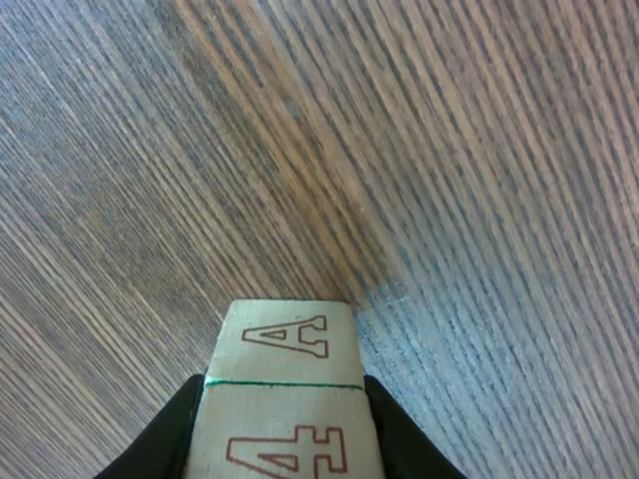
For the point at (384, 455) and the point at (535, 133), which is farther from the camera?
a) the point at (384, 455)
b) the point at (535, 133)
b

What's the camera's distance to the point at (252, 375)?
a) 21 cm
b) 8 cm
c) 34 cm
d) 13 cm
b

Give the depth of the point at (313, 91) relative to the camera.
a) 13 cm
b) 4 cm
c) 9 cm
d) 6 cm
c

